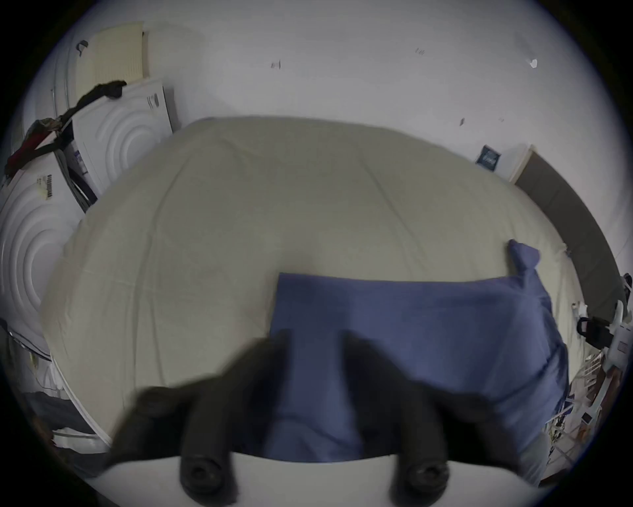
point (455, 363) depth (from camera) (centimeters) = 15.7
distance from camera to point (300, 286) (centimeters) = 20.6
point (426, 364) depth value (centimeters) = 15.9
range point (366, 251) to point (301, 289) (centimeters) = 10.2
